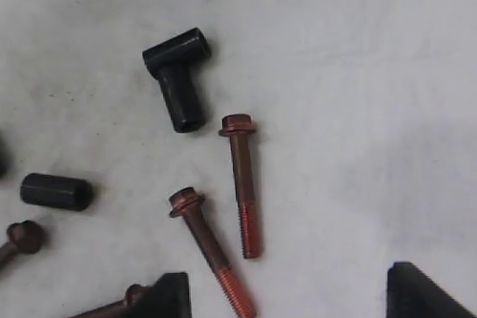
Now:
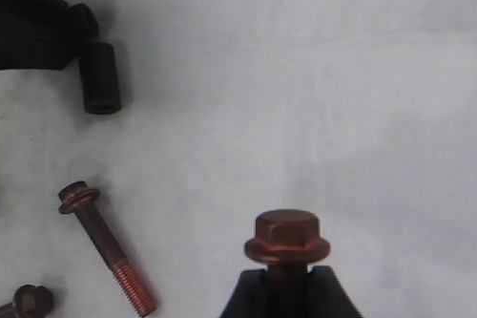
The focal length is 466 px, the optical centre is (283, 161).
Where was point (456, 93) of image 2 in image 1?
out of view
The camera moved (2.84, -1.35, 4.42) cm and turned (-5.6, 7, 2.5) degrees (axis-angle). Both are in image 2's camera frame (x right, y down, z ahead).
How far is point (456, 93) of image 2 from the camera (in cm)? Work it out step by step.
Same point in image 1: out of view, so can't triangulate
Depth by eye ≈ 21.8 cm
